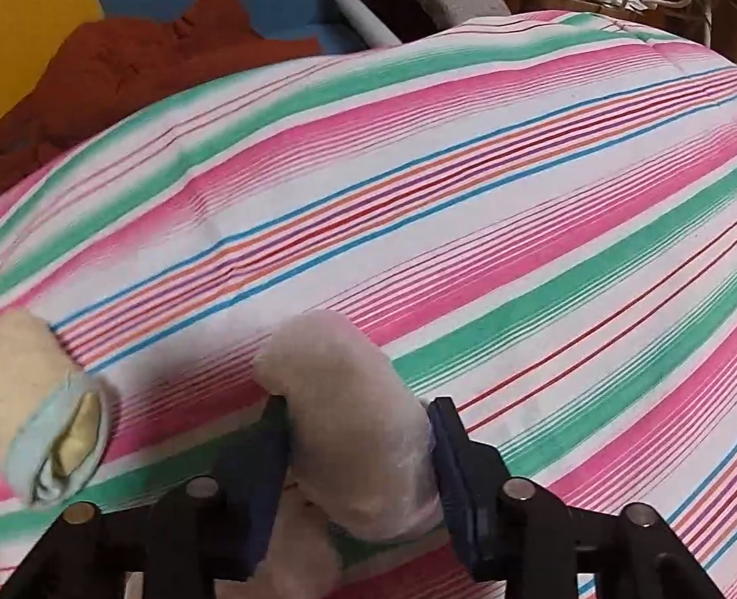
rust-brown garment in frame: True.
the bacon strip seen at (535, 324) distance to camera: Not found.
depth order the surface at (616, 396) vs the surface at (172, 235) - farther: The surface at (172, 235).
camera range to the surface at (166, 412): 0.138 meters.
